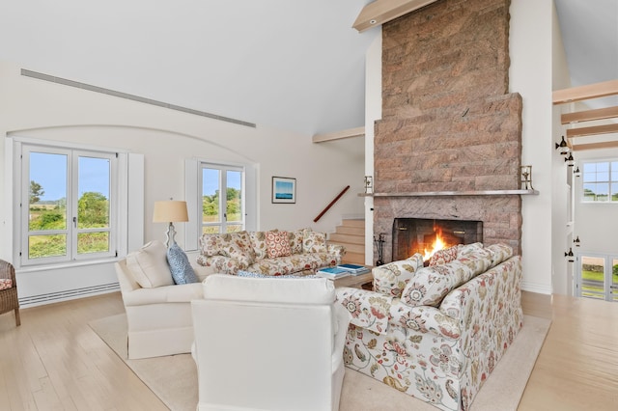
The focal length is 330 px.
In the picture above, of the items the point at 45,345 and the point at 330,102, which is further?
the point at 330,102

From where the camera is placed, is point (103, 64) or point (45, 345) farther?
point (103, 64)

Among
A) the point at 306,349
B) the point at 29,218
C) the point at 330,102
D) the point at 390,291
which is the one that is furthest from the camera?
the point at 330,102

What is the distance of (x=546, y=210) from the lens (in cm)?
441

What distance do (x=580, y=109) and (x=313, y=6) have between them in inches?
290

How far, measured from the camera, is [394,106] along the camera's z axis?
5.66 m

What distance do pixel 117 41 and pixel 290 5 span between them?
238 cm

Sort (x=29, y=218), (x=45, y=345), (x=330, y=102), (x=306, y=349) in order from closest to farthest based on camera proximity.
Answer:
(x=306, y=349) → (x=45, y=345) → (x=29, y=218) → (x=330, y=102)

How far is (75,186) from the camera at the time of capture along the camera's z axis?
174 inches

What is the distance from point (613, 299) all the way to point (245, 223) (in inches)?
410

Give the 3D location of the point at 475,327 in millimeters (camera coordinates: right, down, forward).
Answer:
(1108, 812, 2176)

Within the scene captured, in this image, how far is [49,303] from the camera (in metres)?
4.14

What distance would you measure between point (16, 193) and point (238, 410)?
3957 mm

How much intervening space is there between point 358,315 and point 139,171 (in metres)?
4.05

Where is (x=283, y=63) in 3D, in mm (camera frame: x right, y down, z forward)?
(-431, -2399, 5512)

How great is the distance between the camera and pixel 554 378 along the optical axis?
2404 millimetres

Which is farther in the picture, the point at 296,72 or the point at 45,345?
the point at 296,72

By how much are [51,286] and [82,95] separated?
2.51 meters

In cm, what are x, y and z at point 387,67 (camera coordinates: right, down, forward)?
(138, -243, 575)

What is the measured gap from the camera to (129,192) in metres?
4.78

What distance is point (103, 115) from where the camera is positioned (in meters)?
4.48

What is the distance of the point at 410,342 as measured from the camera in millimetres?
2125

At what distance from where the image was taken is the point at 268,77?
18.5ft
